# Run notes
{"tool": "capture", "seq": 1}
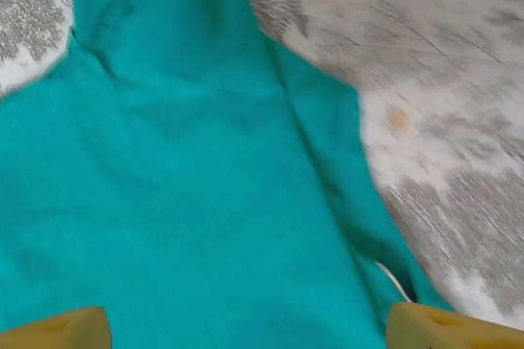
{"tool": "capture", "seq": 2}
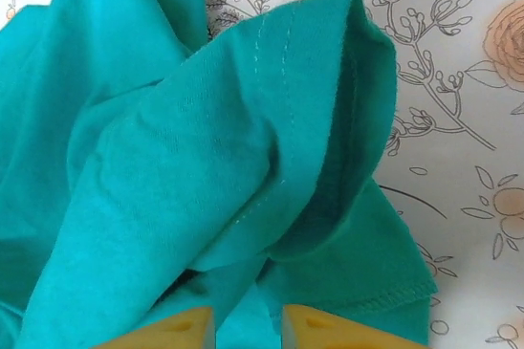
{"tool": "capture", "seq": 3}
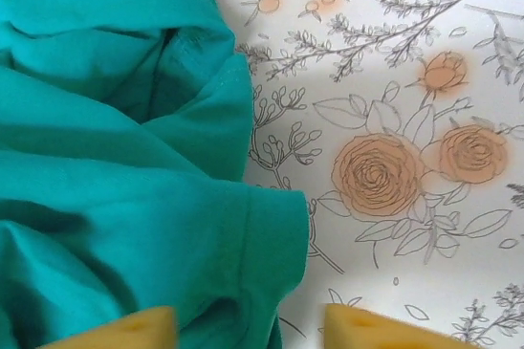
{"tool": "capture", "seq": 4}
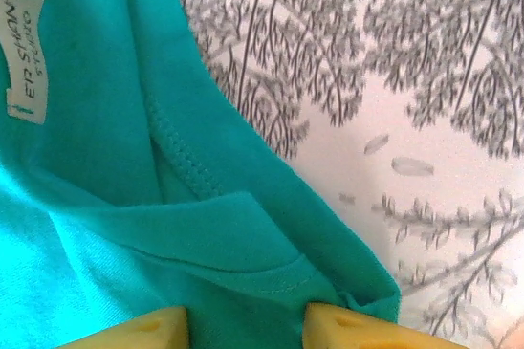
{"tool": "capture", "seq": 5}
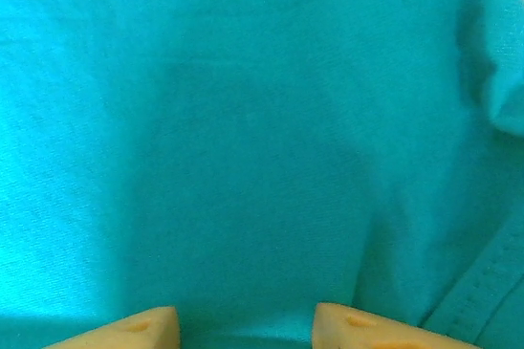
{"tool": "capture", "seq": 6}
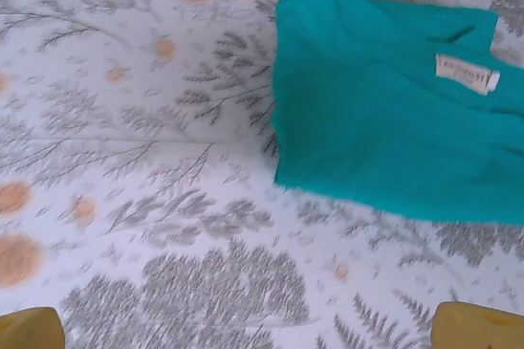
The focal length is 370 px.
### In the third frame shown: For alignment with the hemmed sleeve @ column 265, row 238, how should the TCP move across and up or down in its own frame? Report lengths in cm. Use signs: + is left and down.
-0.6, -0.7

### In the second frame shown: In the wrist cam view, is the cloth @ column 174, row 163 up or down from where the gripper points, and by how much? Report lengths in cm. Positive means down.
-3.6

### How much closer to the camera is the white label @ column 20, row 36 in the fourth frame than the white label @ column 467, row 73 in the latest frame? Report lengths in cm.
14.4

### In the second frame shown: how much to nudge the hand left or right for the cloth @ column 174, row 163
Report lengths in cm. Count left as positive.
+1.8

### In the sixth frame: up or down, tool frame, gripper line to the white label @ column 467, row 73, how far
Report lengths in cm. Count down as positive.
-3.4

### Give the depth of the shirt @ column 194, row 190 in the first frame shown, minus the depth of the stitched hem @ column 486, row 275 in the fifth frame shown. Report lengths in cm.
16.6

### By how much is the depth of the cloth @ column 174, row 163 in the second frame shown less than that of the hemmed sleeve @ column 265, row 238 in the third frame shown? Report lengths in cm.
2.1

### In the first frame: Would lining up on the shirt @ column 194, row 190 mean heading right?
no

